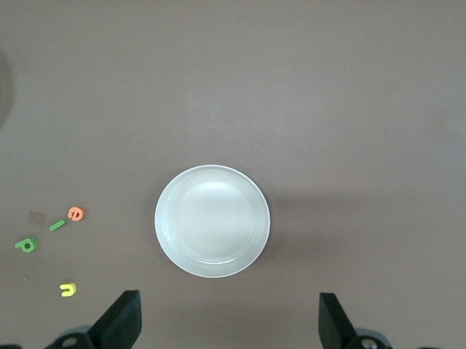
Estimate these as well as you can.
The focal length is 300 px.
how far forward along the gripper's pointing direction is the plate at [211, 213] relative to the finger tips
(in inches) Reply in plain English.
It's 14.8 in.
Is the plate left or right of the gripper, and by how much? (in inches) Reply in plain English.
2.3 in to the left, more or less.
